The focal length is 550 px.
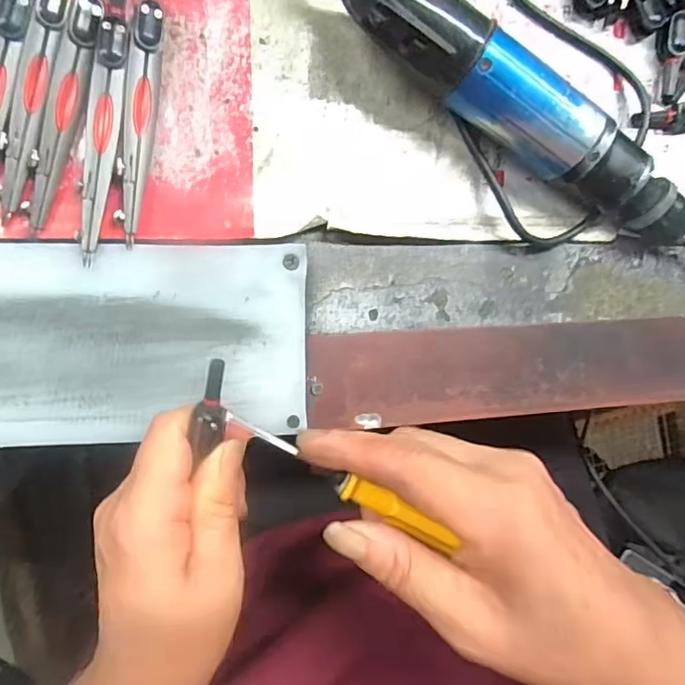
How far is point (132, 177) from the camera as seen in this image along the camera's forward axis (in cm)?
24.6

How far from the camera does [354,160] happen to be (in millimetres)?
276

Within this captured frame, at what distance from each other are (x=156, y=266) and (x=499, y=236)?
179mm

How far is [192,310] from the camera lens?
0.260 meters

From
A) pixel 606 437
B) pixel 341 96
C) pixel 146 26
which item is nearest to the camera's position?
pixel 146 26

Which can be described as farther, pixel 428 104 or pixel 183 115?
pixel 428 104

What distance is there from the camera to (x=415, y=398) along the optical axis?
0.960ft

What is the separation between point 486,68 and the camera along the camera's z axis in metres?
0.246

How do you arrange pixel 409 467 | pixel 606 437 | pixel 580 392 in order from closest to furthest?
pixel 409 467 < pixel 580 392 < pixel 606 437

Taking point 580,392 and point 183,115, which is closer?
point 183,115

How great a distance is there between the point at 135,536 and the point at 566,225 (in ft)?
0.857

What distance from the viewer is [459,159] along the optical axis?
29.1 cm

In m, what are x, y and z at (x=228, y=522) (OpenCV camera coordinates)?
(-0.048, 0.075, 0.229)

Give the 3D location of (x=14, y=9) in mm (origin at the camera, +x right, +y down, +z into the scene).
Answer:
(-146, -148, 231)

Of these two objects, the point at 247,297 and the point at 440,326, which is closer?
the point at 247,297

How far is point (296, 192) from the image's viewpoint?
270mm

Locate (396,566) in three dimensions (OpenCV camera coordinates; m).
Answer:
(0.019, 0.081, 0.204)

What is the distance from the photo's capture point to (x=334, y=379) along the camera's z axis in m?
0.285

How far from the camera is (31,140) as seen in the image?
9.32 inches

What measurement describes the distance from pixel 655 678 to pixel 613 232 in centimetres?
21.3

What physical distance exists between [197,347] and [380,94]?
15.8 cm

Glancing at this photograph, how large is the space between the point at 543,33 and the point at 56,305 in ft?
0.940

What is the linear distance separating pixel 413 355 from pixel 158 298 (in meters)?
0.132
